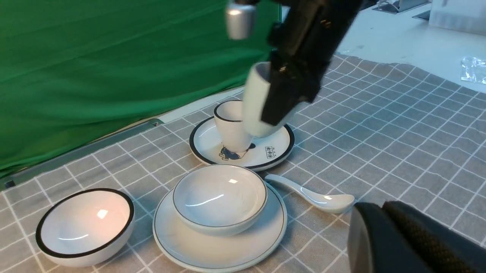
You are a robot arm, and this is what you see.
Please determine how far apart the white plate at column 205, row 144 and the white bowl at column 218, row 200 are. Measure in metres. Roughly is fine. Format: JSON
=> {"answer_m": 0.16}
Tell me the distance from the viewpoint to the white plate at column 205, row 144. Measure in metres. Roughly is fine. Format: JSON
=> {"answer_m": 0.63}
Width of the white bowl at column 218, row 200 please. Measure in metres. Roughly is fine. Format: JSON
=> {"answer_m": 0.12}
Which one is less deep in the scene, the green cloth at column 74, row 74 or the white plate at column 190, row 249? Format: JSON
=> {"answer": "white plate"}
